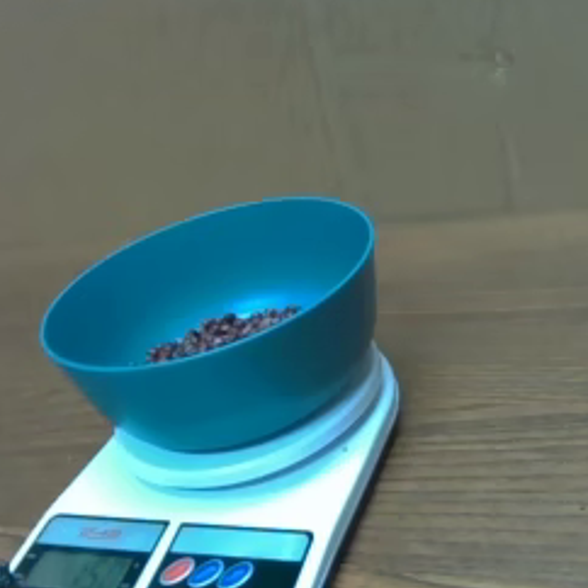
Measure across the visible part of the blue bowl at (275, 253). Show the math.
Physical size ~ 13.6 cm
Opposite edges: (77, 383), (372, 276)
Apparent size = sqrt((372 - 77)**2 + (383 - 276)**2) = 314 px
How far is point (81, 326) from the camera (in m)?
0.410
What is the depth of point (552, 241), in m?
0.582
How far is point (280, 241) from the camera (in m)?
0.461
